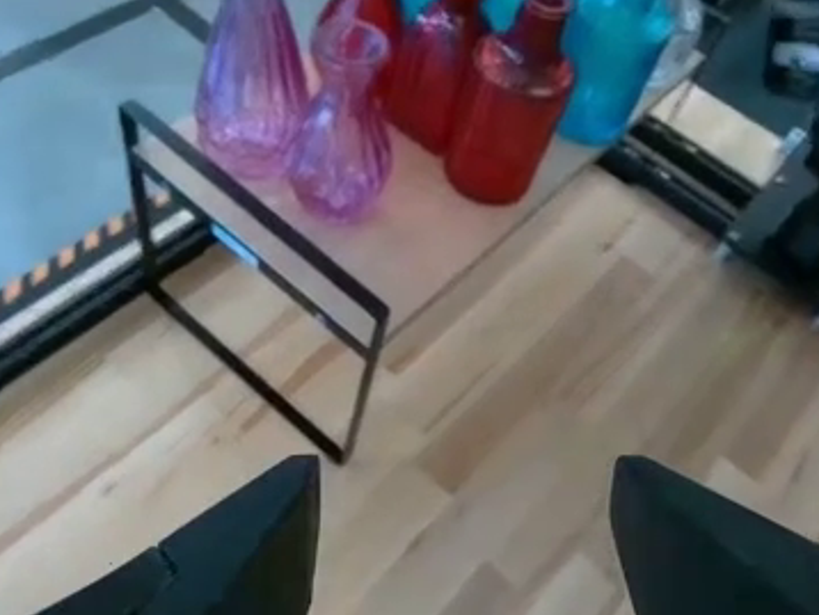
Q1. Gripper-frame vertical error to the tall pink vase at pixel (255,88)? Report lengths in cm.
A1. up by 5.8 cm

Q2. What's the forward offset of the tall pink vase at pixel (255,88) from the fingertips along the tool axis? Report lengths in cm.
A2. 33.9 cm

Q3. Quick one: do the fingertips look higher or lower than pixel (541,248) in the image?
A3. lower

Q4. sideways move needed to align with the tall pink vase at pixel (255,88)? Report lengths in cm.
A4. left by 9.7 cm

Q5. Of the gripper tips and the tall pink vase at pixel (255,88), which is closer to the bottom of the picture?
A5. the gripper tips

